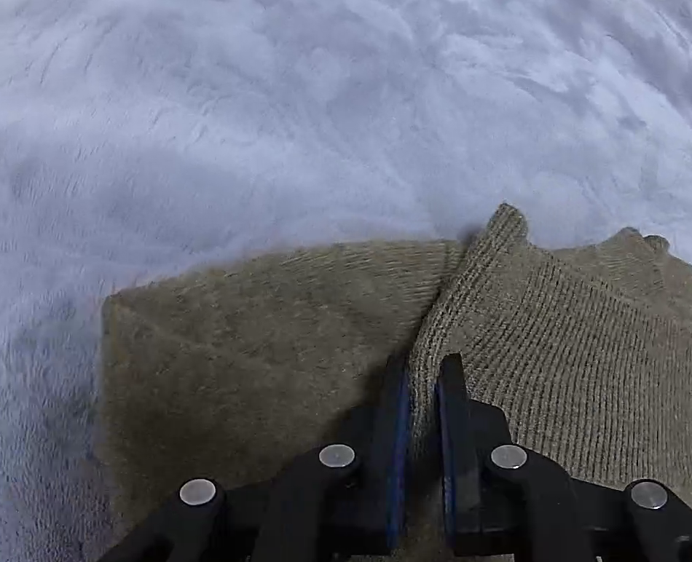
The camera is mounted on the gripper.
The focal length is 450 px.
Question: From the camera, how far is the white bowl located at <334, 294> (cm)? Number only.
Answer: Not found.

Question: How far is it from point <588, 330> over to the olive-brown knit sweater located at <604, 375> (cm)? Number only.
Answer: 1.8

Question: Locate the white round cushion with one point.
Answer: No white round cushion in view.

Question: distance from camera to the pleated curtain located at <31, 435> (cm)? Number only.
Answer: No pleated curtain in this image.

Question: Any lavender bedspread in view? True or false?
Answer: True.

